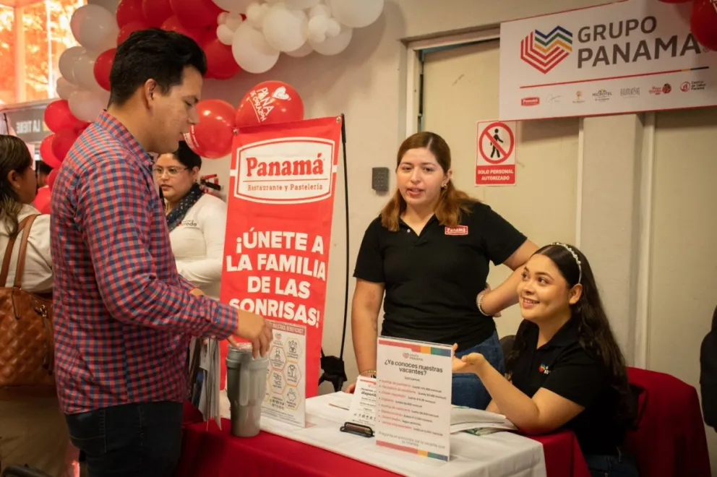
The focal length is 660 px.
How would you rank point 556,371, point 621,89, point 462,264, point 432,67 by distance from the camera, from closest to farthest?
1. point 556,371
2. point 462,264
3. point 621,89
4. point 432,67

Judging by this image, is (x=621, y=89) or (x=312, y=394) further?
(x=621, y=89)

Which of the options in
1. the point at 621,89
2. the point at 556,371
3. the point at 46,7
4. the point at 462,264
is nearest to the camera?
the point at 556,371

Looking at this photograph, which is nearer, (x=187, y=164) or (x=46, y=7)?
(x=187, y=164)

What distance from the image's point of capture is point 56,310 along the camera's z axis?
4.43 ft

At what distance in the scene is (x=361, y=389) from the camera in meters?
1.62

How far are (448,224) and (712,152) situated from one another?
53.6 inches

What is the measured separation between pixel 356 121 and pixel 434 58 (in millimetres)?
528

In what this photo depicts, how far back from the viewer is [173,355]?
4.52 feet

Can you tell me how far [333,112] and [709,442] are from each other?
2.44 meters

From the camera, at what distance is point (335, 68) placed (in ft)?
12.1

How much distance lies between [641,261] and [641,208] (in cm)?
23

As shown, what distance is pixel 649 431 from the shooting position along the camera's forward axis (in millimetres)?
2146

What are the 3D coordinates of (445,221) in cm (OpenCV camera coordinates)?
(28, -5, 210)

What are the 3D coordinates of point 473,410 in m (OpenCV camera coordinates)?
(0.28, 0.42, 1.61)

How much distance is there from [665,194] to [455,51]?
125 centimetres

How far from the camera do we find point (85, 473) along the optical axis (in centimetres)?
153

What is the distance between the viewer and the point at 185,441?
1.57 m

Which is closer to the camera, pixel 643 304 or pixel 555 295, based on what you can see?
pixel 555 295

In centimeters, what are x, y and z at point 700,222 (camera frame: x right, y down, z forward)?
(143, -7, 276)

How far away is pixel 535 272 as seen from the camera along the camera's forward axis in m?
1.78

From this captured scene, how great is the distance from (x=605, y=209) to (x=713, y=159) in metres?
0.47

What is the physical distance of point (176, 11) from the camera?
11.4 feet
